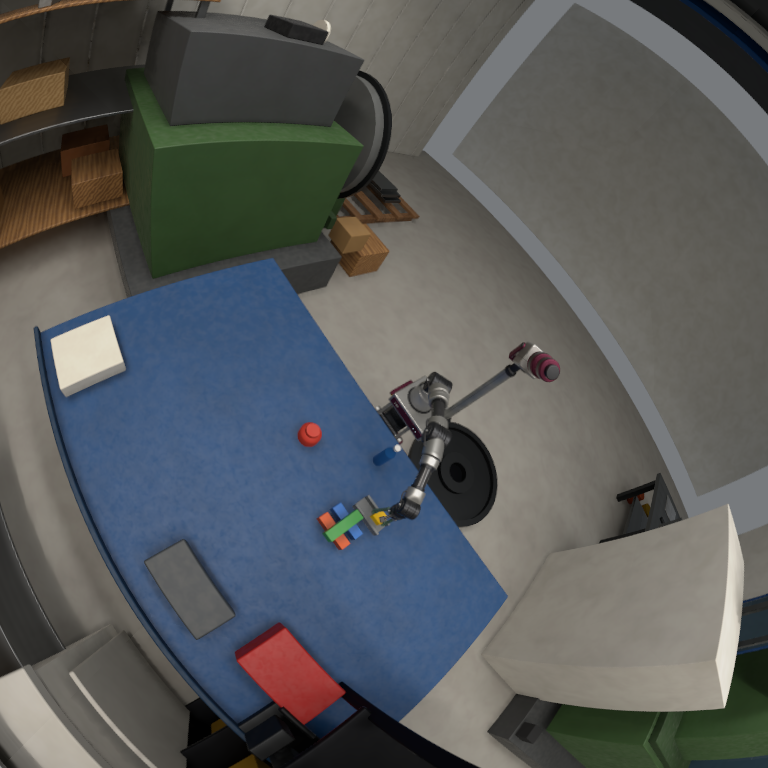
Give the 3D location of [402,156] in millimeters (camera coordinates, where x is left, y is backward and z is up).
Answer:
(-412, -6513, 5068)

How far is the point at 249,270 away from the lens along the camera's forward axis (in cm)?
194.1

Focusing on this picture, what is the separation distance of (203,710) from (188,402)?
6.588 feet

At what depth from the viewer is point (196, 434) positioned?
138.2 centimetres

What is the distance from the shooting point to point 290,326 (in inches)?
74.56

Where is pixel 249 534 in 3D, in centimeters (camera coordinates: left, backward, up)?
(57.3, -129.5, -64.1)

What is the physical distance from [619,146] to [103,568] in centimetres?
1066.6

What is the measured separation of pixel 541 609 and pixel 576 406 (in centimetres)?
334.5

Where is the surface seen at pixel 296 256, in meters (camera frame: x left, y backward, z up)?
(0.790, -2.896, 1.151)

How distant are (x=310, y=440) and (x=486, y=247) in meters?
5.641

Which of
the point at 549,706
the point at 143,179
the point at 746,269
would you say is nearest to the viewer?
the point at 143,179

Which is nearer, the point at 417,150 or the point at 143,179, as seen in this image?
the point at 143,179

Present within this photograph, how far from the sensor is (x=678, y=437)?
6.793m

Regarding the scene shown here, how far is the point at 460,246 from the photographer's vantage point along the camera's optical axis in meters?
5.395

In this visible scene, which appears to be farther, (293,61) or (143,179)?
(143,179)

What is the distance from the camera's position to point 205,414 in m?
1.443

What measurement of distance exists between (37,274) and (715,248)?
1122.0cm

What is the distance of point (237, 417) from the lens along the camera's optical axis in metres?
1.514

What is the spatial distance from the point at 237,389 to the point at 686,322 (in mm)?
9119

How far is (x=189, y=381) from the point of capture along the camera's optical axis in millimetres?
1472

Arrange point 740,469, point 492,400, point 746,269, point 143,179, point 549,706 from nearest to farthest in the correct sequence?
point 143,179 → point 549,706 → point 492,400 → point 746,269 → point 740,469

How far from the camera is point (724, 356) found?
5322 mm

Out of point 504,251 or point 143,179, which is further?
point 504,251
